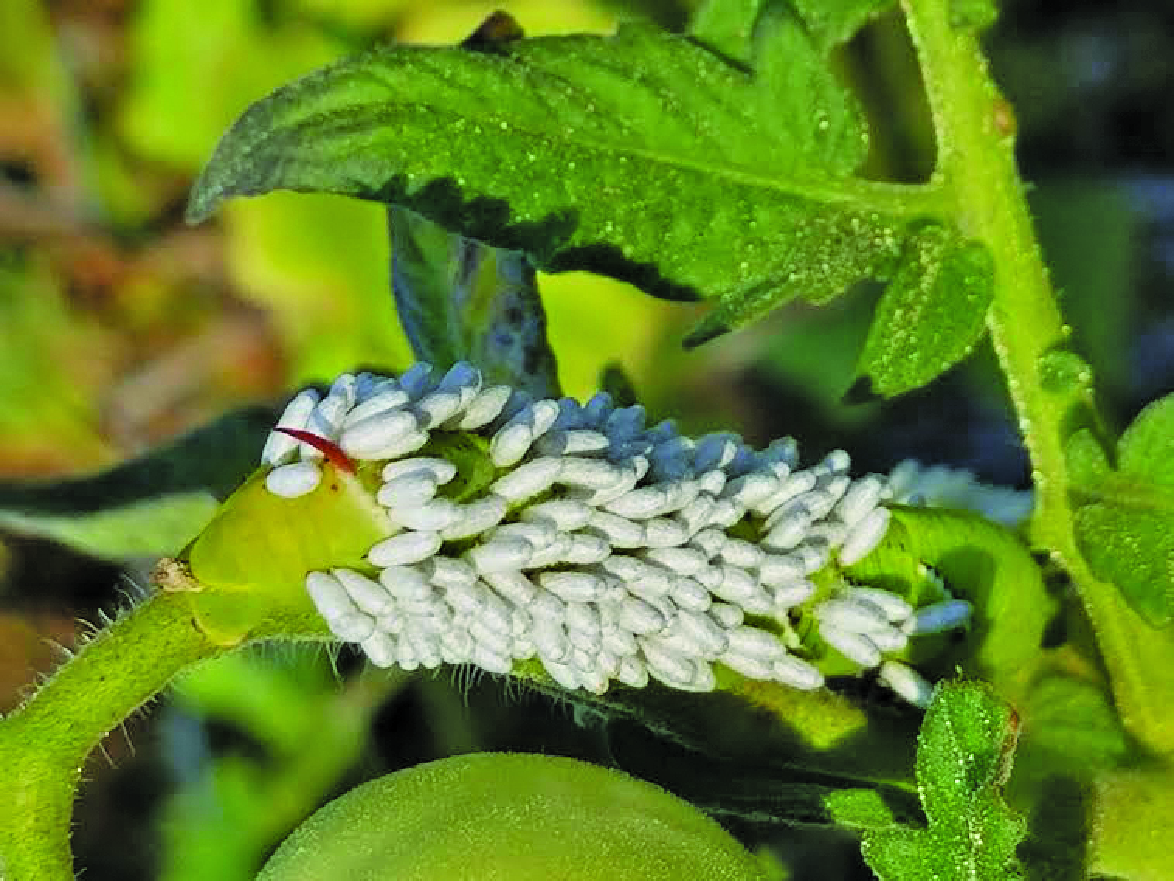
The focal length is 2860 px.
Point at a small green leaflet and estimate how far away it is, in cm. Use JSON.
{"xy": [597, 157], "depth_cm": 16.7}
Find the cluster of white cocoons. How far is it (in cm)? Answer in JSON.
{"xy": [591, 543], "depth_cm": 14.8}
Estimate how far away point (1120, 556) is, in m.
0.162
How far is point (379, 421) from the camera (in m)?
0.145
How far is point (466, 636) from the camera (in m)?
0.145
